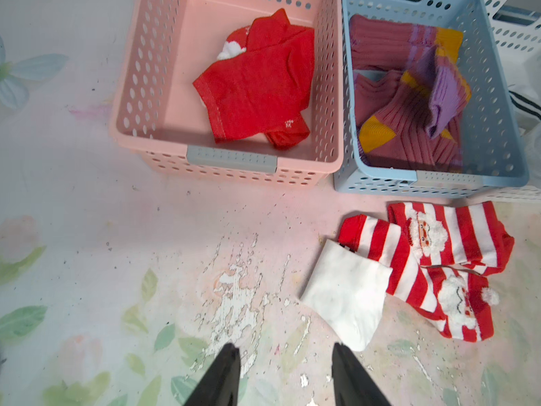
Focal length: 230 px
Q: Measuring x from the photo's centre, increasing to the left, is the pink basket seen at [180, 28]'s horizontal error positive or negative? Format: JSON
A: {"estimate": "positive"}
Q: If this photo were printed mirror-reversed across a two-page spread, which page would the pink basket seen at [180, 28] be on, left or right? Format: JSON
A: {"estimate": "right"}
